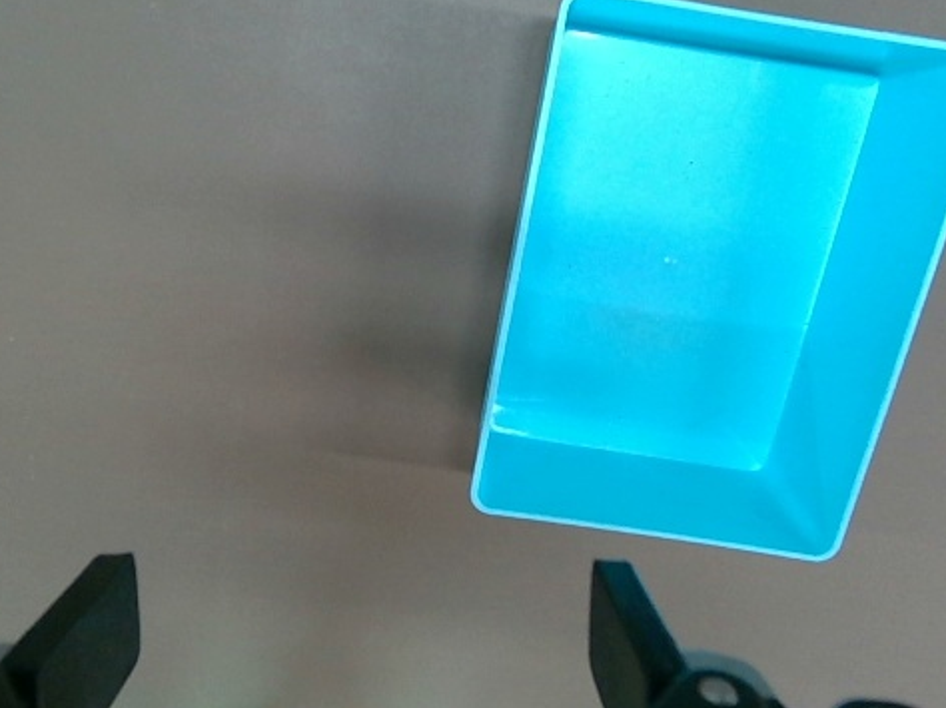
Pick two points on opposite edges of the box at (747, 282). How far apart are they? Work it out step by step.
Real size: about 24.8 cm
Edge pixels: (518, 240), (919, 314)
Apparent size = sqrt((919 - 518)^2 + (314 - 240)^2) = 408 px
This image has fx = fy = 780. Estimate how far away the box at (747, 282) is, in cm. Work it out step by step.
Depth = focal length * real size / apparent size = 780 * 24.8 / 408 = 47.4 cm
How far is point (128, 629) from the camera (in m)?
0.15
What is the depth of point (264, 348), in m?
0.57
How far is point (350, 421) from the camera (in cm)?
58.7
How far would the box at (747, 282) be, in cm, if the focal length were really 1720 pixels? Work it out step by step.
Depth = focal length * real size / apparent size = 1720 * 24.8 / 408 = 104.5 cm
